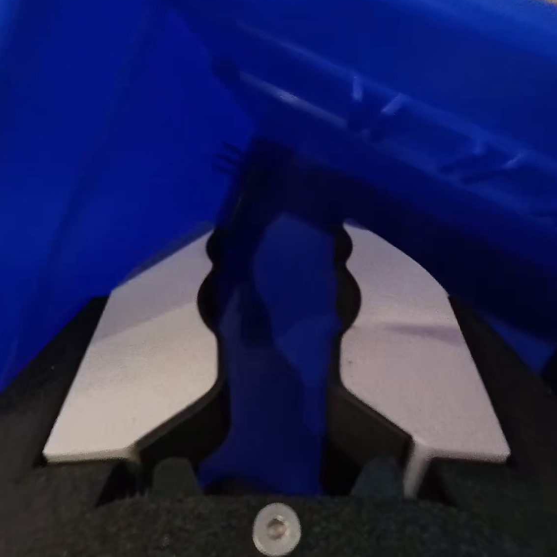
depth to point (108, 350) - 80 millimetres.
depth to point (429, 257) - 144 millimetres.
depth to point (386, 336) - 82 millimetres.
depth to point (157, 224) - 113 millimetres.
